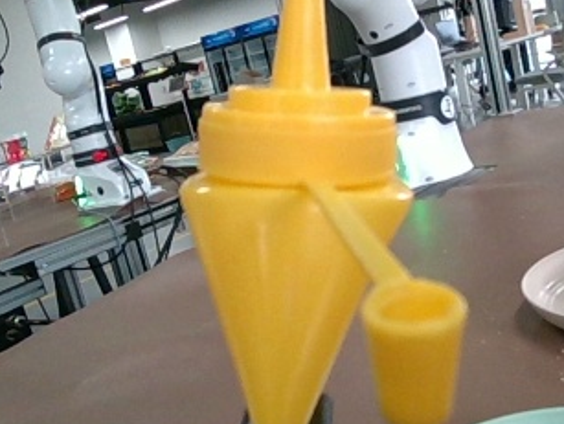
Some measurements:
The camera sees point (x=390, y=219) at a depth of 13.5 cm.
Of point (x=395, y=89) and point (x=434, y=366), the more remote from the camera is point (x=395, y=89).
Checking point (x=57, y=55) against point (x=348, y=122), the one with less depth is point (x=348, y=122).
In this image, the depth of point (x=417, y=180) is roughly 111.4 cm.
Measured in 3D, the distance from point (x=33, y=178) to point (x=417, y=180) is 159.8 cm.
